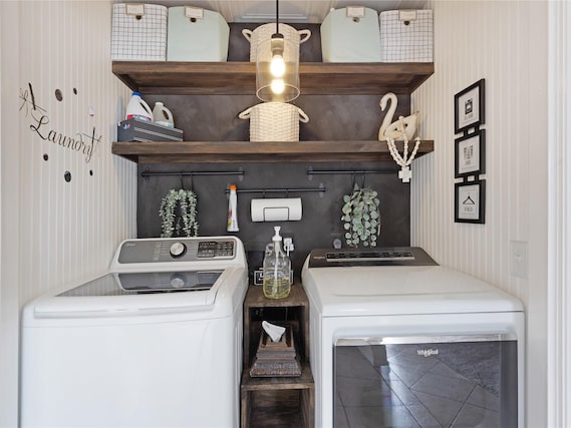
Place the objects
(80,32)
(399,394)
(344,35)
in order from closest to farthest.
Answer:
1. (399,394)
2. (80,32)
3. (344,35)

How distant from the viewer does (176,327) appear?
0.99m

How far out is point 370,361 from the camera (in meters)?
1.14

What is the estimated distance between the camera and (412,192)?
2.10 meters

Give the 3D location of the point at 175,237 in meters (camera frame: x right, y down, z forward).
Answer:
(-0.71, 0.15, 1.97)

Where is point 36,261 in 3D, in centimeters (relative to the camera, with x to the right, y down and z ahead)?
(-88, 17, 107)

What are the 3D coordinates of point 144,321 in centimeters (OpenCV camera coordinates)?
(-45, 34, 98)

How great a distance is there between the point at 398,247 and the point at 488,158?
2.51 feet

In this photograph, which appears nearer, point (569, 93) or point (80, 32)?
point (569, 93)

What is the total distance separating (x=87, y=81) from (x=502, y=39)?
1.79 meters

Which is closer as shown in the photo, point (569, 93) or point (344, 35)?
point (569, 93)

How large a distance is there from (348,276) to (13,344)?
1.28 m

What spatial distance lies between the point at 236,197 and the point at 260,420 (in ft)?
4.06

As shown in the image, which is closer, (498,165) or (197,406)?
(197,406)

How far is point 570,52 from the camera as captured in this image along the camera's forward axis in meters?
0.95

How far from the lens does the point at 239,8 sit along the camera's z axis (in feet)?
6.10

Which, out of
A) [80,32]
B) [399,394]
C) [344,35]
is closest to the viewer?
[399,394]

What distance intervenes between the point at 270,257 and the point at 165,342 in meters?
0.74

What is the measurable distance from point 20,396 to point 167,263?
2.60 ft

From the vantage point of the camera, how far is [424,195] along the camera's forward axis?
6.33ft

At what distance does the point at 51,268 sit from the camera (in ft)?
3.78

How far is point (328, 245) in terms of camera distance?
210cm

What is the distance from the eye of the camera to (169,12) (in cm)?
174
